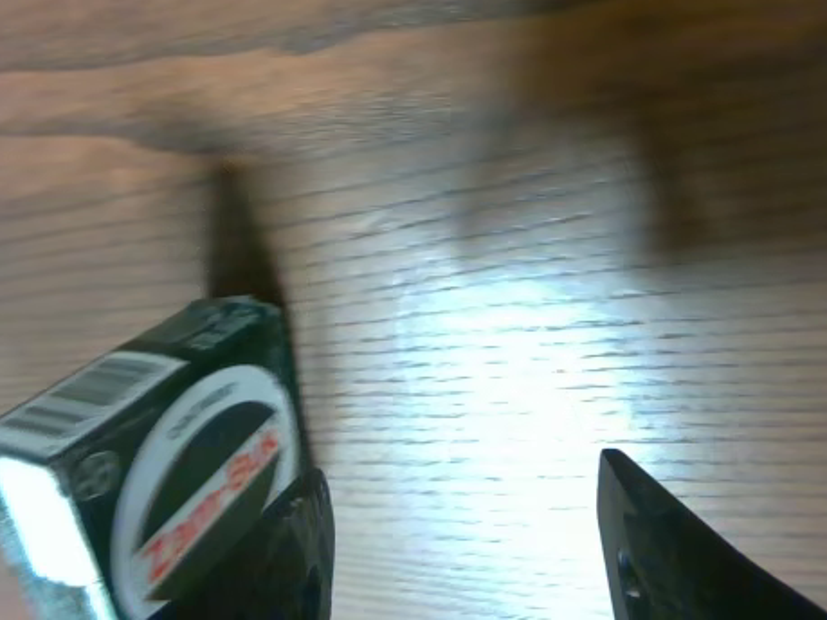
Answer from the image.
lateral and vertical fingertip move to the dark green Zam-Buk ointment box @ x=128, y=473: Left 5.5cm; up 0.1cm
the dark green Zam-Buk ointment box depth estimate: 10.1cm
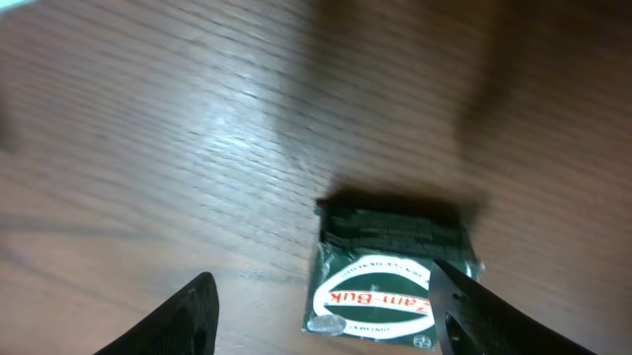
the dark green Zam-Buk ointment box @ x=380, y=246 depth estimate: 12.1cm
